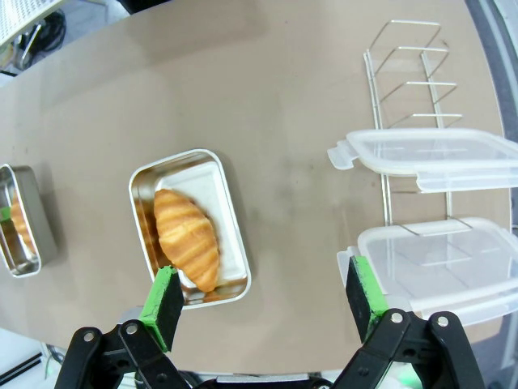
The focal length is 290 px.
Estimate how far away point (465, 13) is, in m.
0.31
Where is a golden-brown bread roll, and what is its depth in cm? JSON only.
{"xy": [188, 241], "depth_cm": 34.6}
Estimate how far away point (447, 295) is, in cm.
20.3
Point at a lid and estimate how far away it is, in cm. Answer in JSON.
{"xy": [454, 165], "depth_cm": 19.4}
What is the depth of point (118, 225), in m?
0.41
